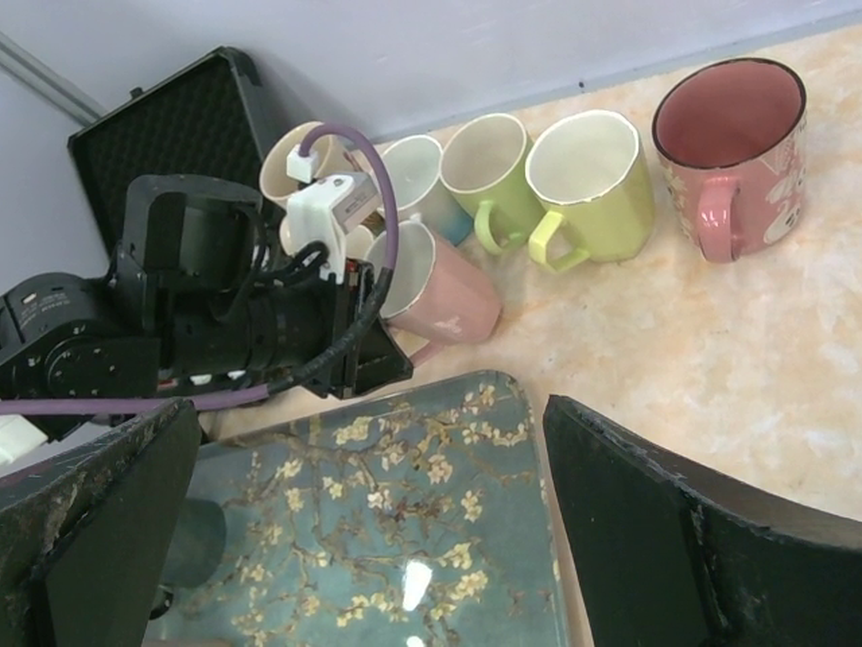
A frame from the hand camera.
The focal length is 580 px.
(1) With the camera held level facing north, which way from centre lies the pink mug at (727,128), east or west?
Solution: east
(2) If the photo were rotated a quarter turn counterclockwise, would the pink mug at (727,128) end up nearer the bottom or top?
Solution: top
